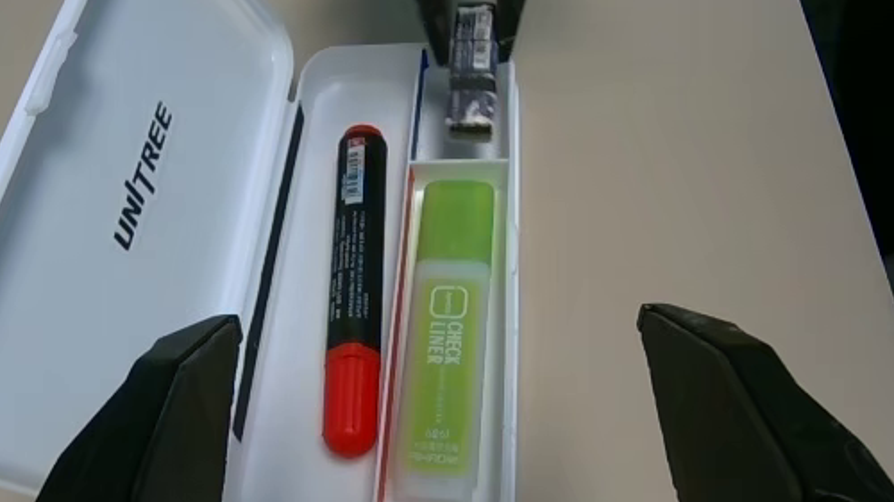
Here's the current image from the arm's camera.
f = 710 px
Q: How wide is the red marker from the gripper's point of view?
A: 0.6 in.
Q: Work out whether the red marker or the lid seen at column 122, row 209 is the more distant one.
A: The red marker.
